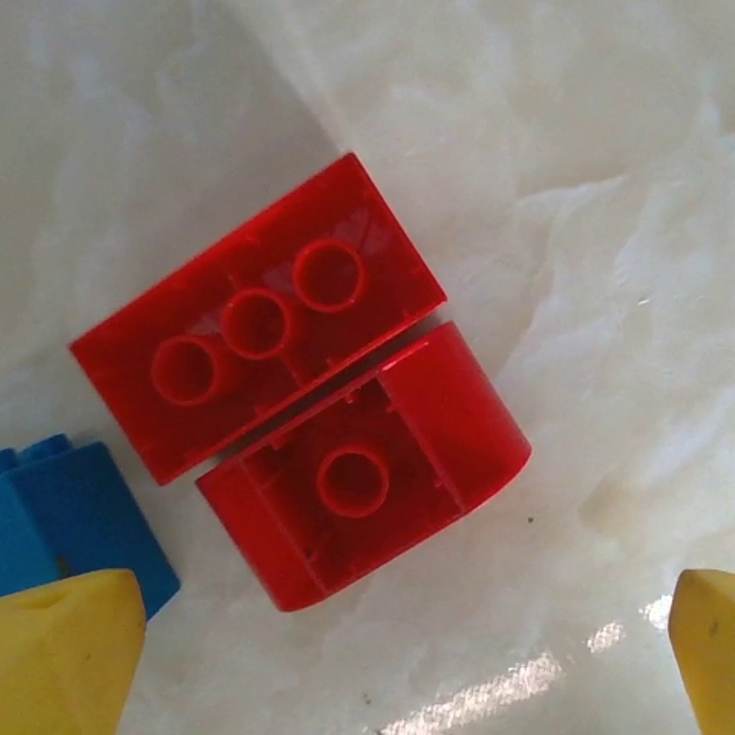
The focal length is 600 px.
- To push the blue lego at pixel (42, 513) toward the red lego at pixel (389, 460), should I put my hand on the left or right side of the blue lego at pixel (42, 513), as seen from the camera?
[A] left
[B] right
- [A] left
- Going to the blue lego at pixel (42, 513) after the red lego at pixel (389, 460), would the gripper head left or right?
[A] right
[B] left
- [B] left
